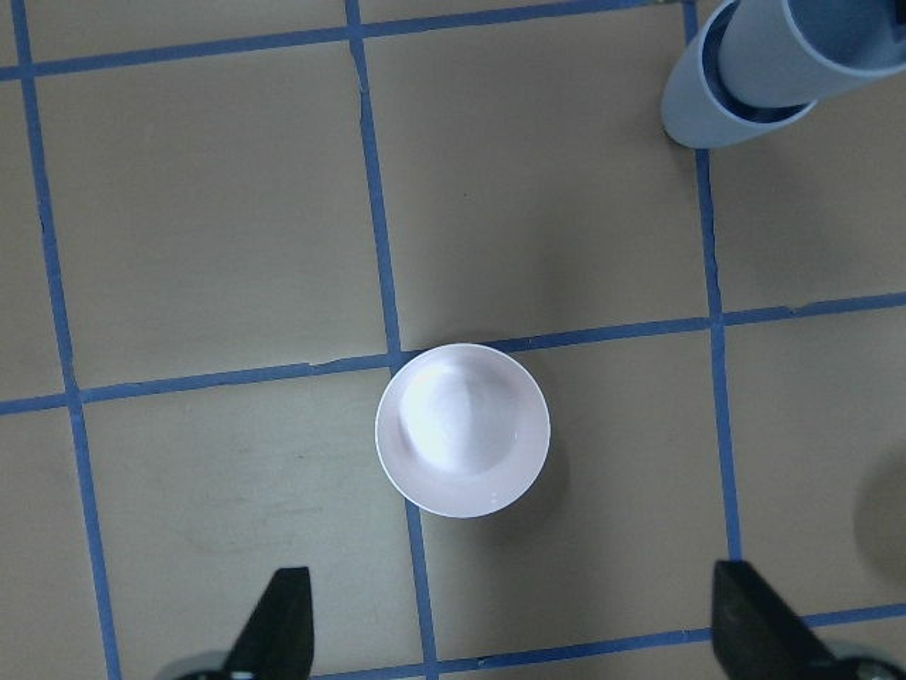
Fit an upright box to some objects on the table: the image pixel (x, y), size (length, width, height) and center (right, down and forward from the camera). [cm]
1. white plate: [462, 429]; [11.9, 11.6, 3.9]; [0.6, 6.3, 47.3] cm

